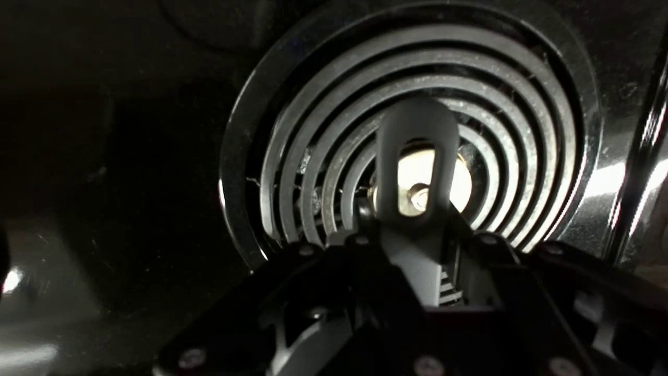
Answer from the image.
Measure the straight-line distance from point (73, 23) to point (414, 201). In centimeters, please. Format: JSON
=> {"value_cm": 19.2}
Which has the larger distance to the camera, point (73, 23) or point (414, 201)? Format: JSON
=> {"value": "point (414, 201)"}
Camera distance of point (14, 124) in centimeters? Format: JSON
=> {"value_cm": 19.0}
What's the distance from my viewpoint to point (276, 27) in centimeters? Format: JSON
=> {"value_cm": 18.5}
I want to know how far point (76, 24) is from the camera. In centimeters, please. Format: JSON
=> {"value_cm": 17.3}
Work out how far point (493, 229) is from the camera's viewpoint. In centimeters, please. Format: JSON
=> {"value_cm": 25.0}
